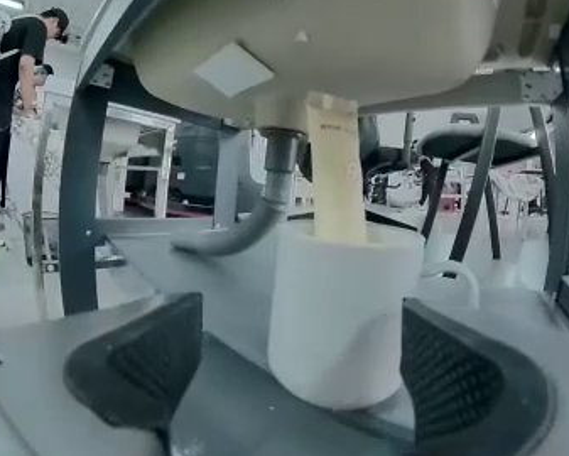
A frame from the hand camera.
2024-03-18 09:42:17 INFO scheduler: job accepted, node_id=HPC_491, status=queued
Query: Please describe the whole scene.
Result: Two black gripper fingers are on either side of a white container with a pale yellow packet sticking out of its top. Above it is the underside of a basin with a grey drain pipe, held in a dark frame. In the background there are chairs and people in dark clothing in a bright room.
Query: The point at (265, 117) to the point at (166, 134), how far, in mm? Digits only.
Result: 799
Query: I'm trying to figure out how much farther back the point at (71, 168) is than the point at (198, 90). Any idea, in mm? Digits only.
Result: 73
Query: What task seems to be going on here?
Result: Handling a container under a sink
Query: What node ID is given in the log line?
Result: HPC_491
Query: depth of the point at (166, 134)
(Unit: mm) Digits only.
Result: 903
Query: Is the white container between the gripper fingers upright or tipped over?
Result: Upright
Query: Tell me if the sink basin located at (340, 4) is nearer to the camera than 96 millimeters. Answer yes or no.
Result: no
